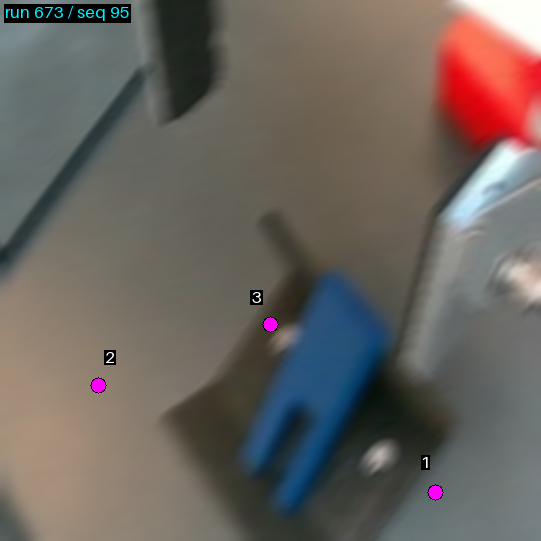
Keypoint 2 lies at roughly 374 mm from the camera.
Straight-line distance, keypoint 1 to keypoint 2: 221 mm.
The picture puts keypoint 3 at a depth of 345 mm.
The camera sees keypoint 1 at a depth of 307 mm.
